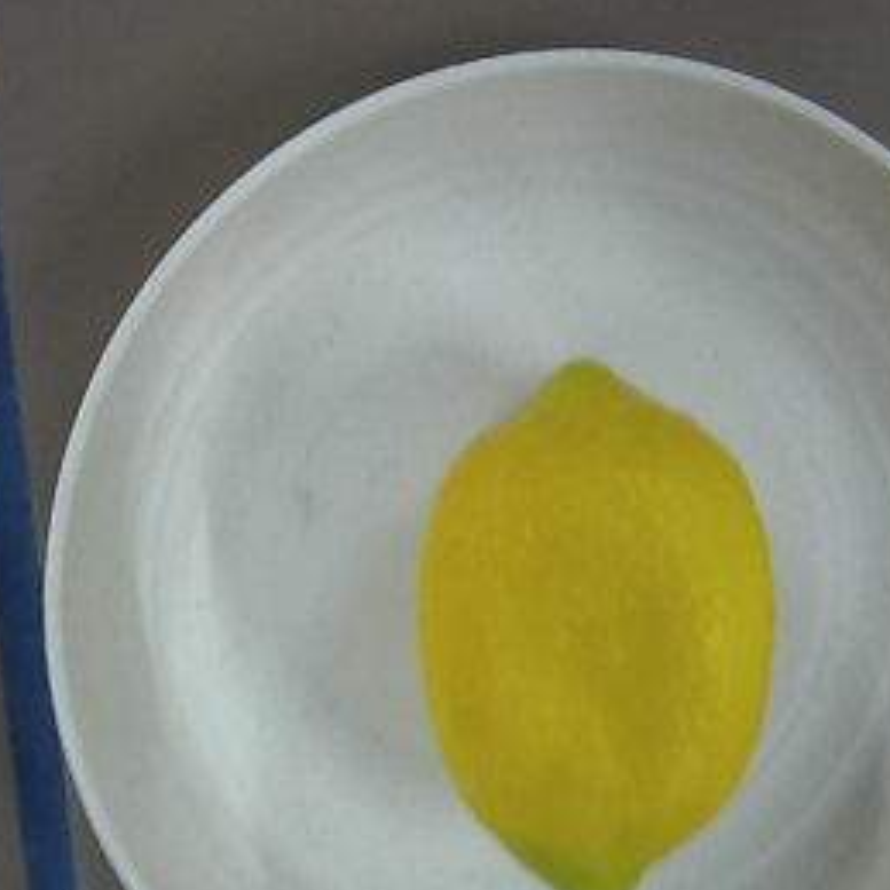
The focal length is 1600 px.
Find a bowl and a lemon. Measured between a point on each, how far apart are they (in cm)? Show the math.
Bowl: pixel (496, 221), depth ~ 31.0 cm
Lemon: pixel (596, 599), depth ~ 26.2 cm
Offset in the image plane ~ 7.2 cm
Depth offset = 31.0 - 26.2 = 4.8 cm
Total distance = sqrt(offset in the image plane**2 + depth offset**2) = sqrt(7.2**2 + 4.8**2) = 8.7 cm
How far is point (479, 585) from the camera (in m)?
0.270
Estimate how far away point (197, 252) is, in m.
0.285
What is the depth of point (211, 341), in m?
0.303
